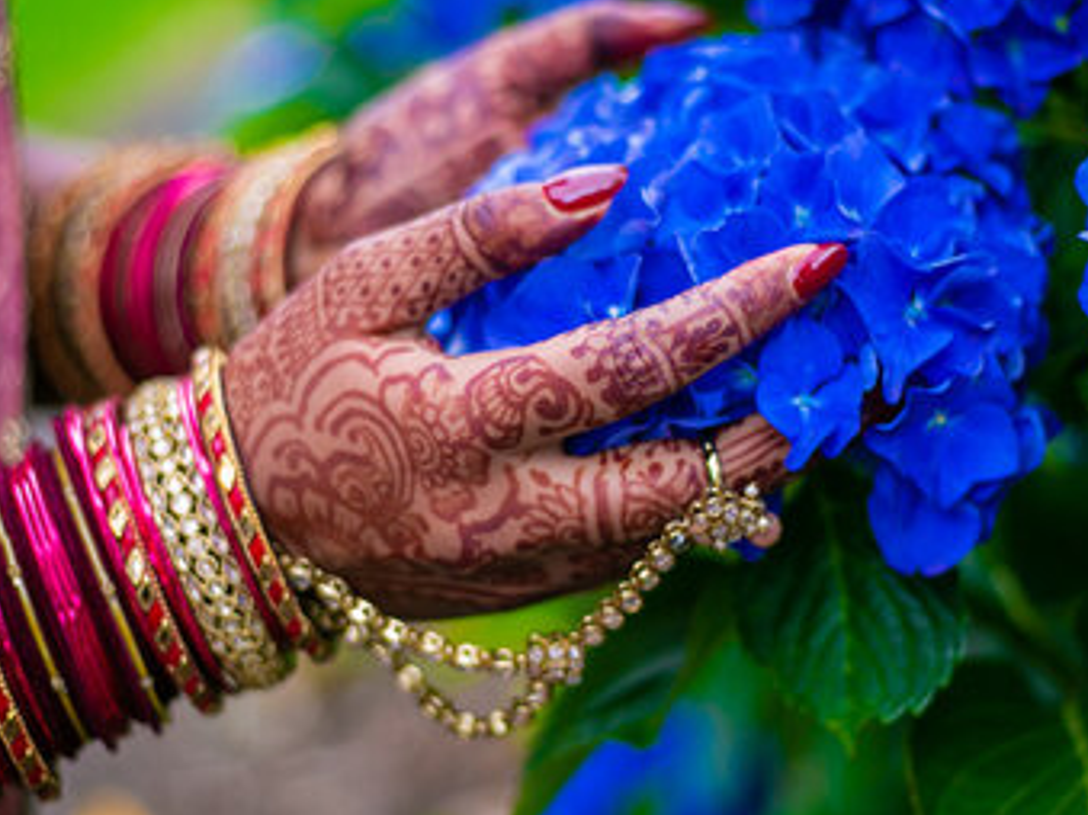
For the hydrangea flower cluster at (781, 190), the width is 12.1 centimeters.
Relative to the camera, the pink bangle at (1, 662) sits at a depth of 50.8 centimeters.
